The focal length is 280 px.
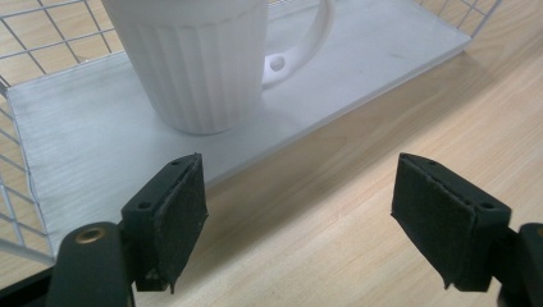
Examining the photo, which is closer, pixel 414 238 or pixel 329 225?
pixel 414 238

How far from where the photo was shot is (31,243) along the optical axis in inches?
6.44

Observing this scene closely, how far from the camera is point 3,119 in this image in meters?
0.204

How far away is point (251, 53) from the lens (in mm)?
156

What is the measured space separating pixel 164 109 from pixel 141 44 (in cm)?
5.2

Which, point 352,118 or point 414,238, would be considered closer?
point 414,238

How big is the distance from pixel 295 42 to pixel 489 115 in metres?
0.188

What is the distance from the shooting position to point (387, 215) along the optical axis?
0.189 meters

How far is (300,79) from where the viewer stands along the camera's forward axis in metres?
0.232

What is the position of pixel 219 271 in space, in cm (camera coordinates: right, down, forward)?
(-3.1, 6.9, 16.3)

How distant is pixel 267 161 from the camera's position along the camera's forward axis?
0.204 meters

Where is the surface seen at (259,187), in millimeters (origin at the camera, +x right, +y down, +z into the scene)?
(-9, 23, 193)

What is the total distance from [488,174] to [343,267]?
142 mm

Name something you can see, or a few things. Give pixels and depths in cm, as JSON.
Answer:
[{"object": "white ribbed mug", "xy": [197, 60], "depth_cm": 14.1}]

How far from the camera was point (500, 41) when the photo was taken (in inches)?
12.29

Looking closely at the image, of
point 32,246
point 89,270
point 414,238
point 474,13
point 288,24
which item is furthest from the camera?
point 474,13

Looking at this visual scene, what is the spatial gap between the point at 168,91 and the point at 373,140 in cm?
15.6

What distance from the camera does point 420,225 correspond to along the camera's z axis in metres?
0.085
